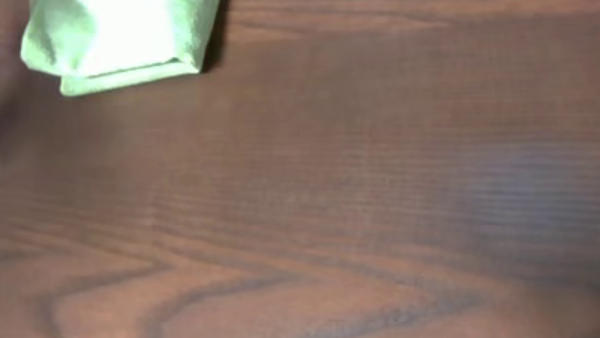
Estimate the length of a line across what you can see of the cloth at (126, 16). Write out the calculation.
Physical size ~ 14.9 cm
Edge pixels: (30, 16), (213, 16)
Size in pixels = 213 - 30 = 183 px
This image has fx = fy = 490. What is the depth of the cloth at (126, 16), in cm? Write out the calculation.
Distance from the camera = focal length * physical size / size in pixels = 490 * 14.9 / 183 = 39.9 cm
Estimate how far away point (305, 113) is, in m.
0.331
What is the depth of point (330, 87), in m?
0.332
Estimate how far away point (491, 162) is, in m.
0.276
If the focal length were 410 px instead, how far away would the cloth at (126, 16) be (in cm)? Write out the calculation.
Distance from the camera = focal length * physical size / size in pixels = 410 * 14.9 / 183 = 33.4 cm
